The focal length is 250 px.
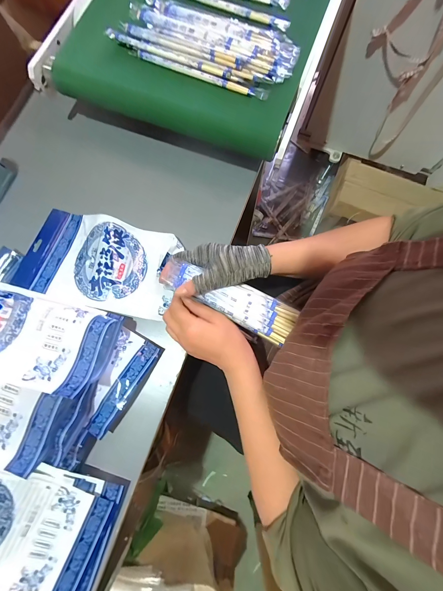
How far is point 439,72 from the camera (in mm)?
648

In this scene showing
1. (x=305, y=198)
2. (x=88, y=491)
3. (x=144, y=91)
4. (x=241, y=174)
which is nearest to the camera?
(x=88, y=491)

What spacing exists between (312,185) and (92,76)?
90.5 centimetres

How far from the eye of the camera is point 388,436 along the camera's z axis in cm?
16.9

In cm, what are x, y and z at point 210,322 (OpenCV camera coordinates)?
(-1.4, 3.6, 33.6)

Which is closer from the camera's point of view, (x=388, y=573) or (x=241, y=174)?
(x=388, y=573)

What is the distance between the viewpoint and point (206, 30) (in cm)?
36.6

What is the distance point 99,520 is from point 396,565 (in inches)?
14.27

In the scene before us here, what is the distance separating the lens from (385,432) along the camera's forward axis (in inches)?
6.72

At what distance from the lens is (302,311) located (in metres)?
0.290

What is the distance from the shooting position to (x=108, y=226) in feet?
1.309

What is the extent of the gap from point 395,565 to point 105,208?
2.030ft

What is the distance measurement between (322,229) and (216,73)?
75.3 centimetres

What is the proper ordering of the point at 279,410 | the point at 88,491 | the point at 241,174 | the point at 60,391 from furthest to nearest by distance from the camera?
the point at 241,174
the point at 88,491
the point at 60,391
the point at 279,410

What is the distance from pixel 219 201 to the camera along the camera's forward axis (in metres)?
0.532

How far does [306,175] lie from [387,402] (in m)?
1.101

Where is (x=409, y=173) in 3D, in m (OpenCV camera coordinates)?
(0.690, -0.447, 0.902)

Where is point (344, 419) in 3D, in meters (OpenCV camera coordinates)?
(0.095, 0.096, 0.190)

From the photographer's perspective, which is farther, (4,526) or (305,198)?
(305,198)

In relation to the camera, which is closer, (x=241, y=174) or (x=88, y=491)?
(x=88, y=491)

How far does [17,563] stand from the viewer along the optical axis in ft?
1.059

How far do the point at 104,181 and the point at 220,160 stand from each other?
23.8cm

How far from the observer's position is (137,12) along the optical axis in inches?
14.59
